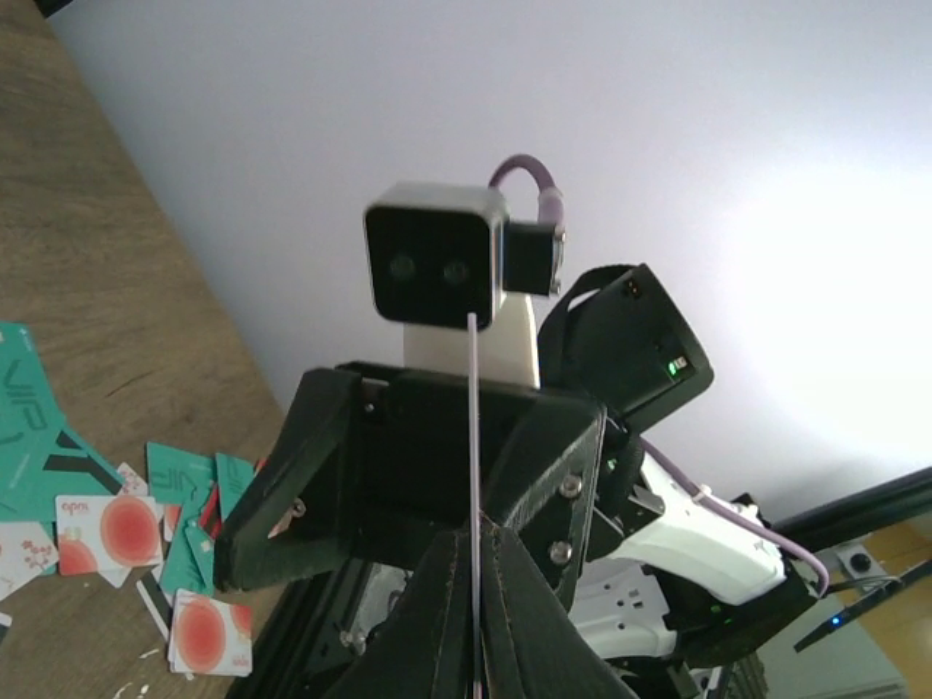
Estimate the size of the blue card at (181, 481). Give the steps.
True size ~ 5.0 cm
Opposite edges: (181, 450), (181, 504)
Apparent size = 504 - 450 = 54 px
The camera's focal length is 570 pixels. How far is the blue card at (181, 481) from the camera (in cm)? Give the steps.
Depth = focal length * true size / apparent size = 570 * 5.0 / 54 = 52.8 cm
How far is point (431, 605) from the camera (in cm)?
6.7
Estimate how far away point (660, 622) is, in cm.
46.0
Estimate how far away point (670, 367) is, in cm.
25.0
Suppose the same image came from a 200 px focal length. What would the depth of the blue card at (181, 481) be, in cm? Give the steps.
Depth = focal length * true size / apparent size = 200 * 5.0 / 54 = 18.5 cm
